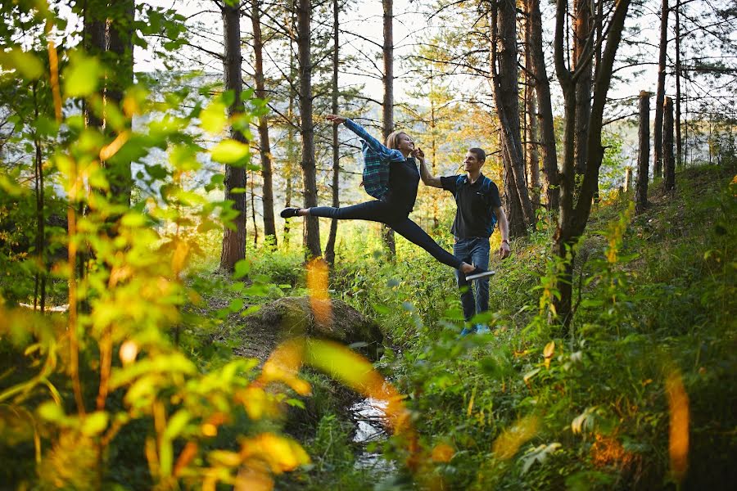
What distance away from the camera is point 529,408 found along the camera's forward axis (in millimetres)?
3367

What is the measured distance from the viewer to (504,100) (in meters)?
10.8

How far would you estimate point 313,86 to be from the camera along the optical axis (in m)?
19.9

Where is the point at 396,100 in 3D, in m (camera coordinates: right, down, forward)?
(1.19, -6.12, 22.91)

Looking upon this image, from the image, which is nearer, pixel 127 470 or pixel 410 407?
pixel 127 470

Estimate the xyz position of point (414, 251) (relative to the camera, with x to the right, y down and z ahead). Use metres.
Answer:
(1.18, 0.16, 13.86)

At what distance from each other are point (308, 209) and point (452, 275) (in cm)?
270

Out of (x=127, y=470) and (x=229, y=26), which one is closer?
(x=127, y=470)

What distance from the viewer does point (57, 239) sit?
7.52 ft

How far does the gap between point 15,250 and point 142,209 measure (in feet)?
20.3

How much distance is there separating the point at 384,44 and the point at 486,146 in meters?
12.9

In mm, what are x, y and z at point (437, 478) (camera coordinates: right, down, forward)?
(378, 1272, 2973)

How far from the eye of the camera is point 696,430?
8.27ft

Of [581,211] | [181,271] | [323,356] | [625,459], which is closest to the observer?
[181,271]

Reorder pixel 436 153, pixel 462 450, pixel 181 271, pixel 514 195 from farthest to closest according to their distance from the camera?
1. pixel 436 153
2. pixel 514 195
3. pixel 462 450
4. pixel 181 271

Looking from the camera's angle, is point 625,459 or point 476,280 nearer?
point 625,459

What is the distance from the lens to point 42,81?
2.67m

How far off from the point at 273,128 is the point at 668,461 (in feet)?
60.5

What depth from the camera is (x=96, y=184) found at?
182cm

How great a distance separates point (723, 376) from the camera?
268 cm

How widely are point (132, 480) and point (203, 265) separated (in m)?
8.49

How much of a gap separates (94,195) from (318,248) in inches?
434

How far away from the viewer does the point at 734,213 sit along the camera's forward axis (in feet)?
15.6
